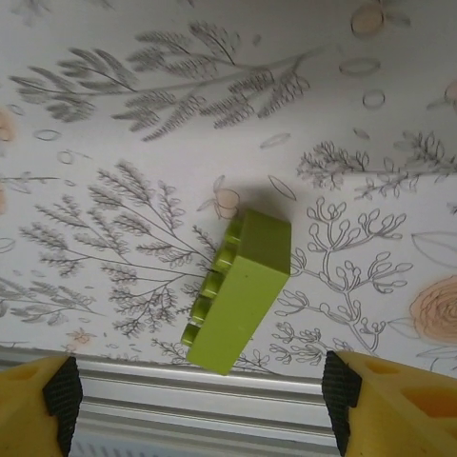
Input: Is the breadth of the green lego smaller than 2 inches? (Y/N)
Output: Y.
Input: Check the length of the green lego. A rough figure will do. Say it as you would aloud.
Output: Three inches.
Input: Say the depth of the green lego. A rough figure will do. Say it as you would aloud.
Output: Five inches.
